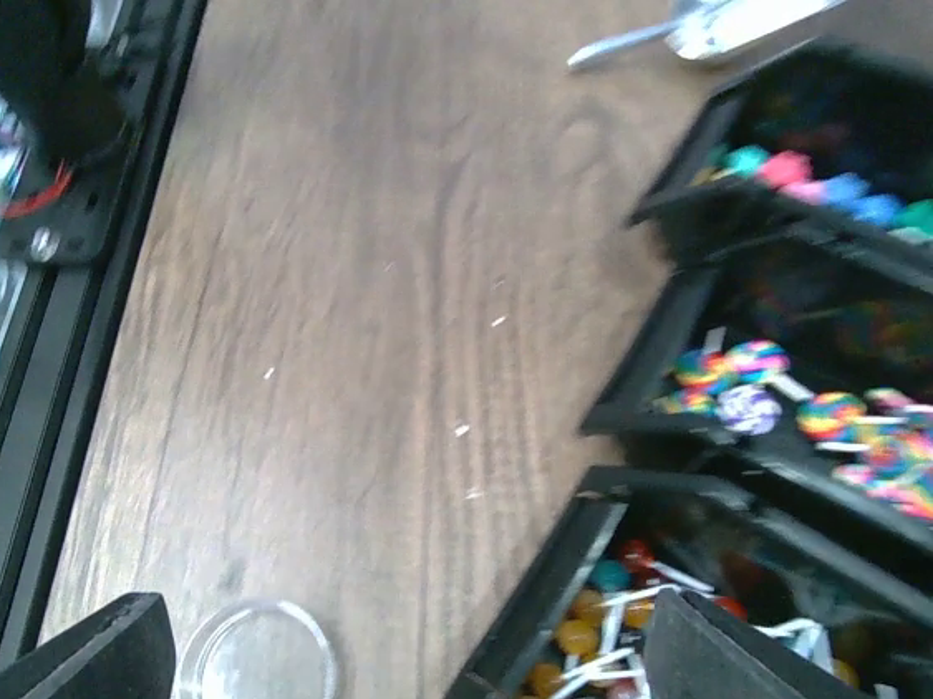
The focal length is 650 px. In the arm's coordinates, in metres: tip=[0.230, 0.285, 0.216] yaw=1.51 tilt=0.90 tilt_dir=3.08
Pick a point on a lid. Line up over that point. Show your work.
Lid: at (257, 678)
Going straight down, the gripper lands at: (409, 689)
Error right in the image ≈ -0.067 m
Error up in the image ≈ 0.005 m
Image right, in the arm's axes = (cos(yaw), sin(yaw)) = (cos(1.51), sin(1.51)) = (0.061, 0.998)
Image up, in the arm's axes = (-sin(yaw), cos(yaw)) = (-0.998, 0.061)
Move = error right × image right + error up × image up = -0.067 × (0.061, 0.998) + 0.005 × (-0.998, 0.061) = (-0.009, -0.067) m
Goal = tip + move = (0.230, 0.285) + (-0.009, -0.067) = (0.221, 0.218) m
Length of the move = √((-0.009)² + (-0.067)²) = 0.068 m
Already lined up (within 0.02 m)? 0.068 ≥ 0.02, so no
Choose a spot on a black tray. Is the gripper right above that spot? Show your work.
Black tray: at (618, 506)
Going straight down, the gripper lands at: (409, 689)
Error right in the image ≈ 0.086 m
Error up in the image ≈ 0.068 m
Image right, in the arm's axes = (cos(yaw), sin(yaw)) = (cos(1.51), sin(1.51)) = (0.061, 0.998)
Image up, in the arm's axes = (-sin(yaw), cos(yaw)) = (-0.998, 0.061)
Move = error right × image right + error up × image up = 0.086 × (0.061, 0.998) + 0.068 × (-0.998, 0.061) = (-0.063, 0.090) m
Goal = tip + move = (0.230, 0.285) + (-0.063, 0.090) = (0.167, 0.375) m
Length of the move = √((-0.063)² + 0.090²) = 0.110 m
Lined up (within 0.02 m)? 0.110 ≥ 0.02, so no
